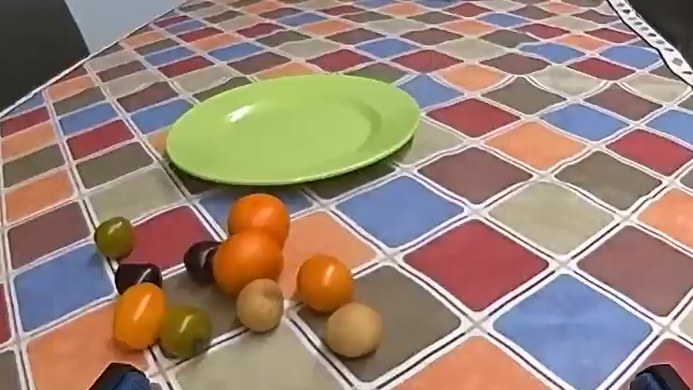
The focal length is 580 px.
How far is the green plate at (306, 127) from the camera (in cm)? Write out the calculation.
True size ≈ 21.7 cm
Edge pixels: (166, 143), (418, 117)
Apparent size = √((418 − 166)² + (143 − 117)²) = 253 px
Depth = focal length × true size ÷ apparent size = 580 × 21.7 ÷ 253 = 49.7 cm
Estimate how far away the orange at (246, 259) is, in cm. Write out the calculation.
True size ≈ 4.0 cm
Edge pixels: (213, 272), (280, 246)
Apparent size = √((280 − 213)² + (272 − 246)²) = 72 px
Depth = focal length × true size ÷ apparent size = 580 × 4.0 ÷ 72 = 32.2 cm
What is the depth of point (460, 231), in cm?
37.4
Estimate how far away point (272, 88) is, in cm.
56.5
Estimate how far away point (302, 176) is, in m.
0.404
